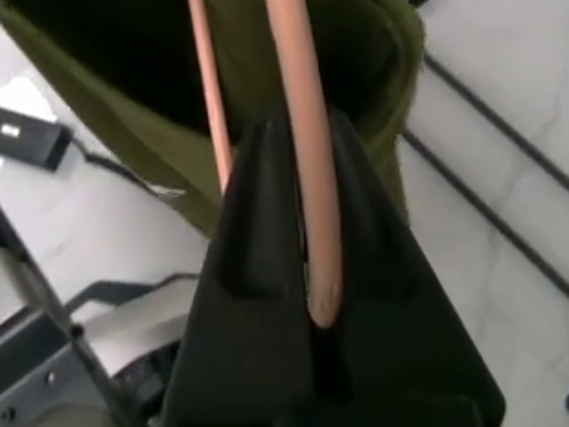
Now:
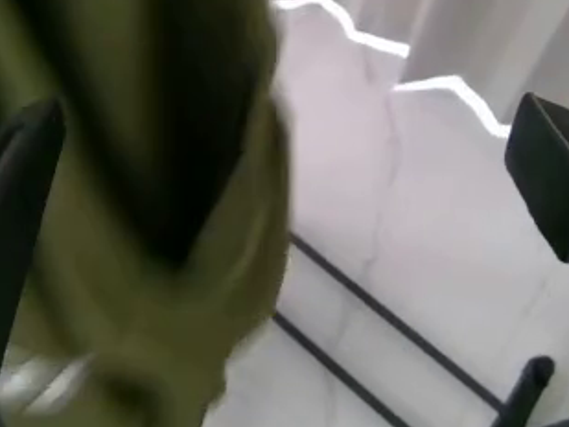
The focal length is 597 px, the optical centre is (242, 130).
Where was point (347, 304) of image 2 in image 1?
[519, 164]
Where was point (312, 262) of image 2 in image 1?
[482, 117]
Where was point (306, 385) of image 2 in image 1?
[468, 237]
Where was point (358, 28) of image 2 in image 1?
out of view
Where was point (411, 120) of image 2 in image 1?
out of view
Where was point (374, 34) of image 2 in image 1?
out of view
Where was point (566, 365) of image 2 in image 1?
out of view
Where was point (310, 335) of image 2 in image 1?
[476, 191]
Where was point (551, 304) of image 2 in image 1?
out of view
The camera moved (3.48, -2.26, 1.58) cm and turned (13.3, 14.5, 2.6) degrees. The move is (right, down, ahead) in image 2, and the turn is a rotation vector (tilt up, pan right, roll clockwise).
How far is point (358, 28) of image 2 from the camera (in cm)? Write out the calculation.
Match in image 1: out of view, so can't triangulate
Estimated depth ≈ 149.3 cm
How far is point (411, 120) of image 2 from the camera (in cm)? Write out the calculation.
Match in image 1: out of view, so can't triangulate
Estimated depth ≈ 137.7 cm
